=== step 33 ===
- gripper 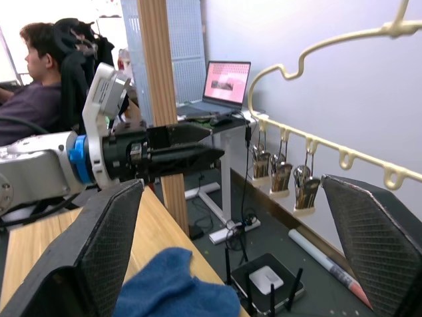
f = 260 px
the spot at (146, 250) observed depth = 0.44 meters
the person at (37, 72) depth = 1.06 meters
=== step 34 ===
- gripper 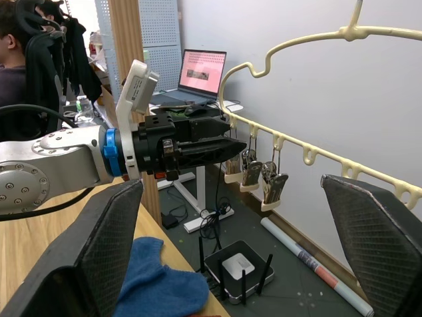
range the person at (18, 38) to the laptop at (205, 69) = 0.75 meters
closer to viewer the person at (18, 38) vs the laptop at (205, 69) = The person
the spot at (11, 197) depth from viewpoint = 0.22 meters
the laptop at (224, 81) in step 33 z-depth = 1.35 meters
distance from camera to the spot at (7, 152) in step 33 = 0.23 meters
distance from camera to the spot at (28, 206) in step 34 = 0.23 meters
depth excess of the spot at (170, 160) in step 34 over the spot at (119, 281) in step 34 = 0.17 meters
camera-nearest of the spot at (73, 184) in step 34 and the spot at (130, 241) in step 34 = The spot at (130, 241) in step 34
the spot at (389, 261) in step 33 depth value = 0.07 meters
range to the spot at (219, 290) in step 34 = 1.07 meters
